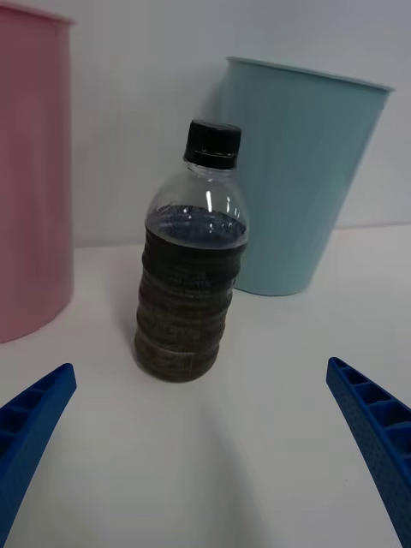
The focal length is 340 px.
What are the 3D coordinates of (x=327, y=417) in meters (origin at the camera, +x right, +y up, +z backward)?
(0.093, -0.107, -0.252)

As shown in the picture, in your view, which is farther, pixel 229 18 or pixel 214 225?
pixel 229 18

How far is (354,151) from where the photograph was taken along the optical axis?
0.32 meters

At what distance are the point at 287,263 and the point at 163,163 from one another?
185mm

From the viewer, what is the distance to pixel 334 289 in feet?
1.39

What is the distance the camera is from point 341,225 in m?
0.61

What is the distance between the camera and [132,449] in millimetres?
210

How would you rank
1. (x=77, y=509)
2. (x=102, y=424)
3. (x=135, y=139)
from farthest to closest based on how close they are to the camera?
(x=135, y=139), (x=102, y=424), (x=77, y=509)

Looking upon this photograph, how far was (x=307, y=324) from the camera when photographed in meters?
0.35

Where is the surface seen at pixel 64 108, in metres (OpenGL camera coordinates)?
(-0.096, 0.116, -0.230)

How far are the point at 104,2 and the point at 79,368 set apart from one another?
31.2 cm

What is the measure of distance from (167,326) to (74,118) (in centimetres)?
24.3

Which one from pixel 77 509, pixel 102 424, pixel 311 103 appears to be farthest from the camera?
pixel 311 103

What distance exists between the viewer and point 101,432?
0.22 m

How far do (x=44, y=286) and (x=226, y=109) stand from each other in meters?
0.24

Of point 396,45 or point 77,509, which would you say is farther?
point 396,45

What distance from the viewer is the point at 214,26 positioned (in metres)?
0.34

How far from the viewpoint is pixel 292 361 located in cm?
30.1

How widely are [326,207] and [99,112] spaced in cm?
25.0

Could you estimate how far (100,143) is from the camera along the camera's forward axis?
1.171 ft

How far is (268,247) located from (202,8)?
0.790ft

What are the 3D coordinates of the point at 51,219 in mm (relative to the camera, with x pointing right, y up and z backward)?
(-114, 42, -250)

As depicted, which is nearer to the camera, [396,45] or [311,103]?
[311,103]
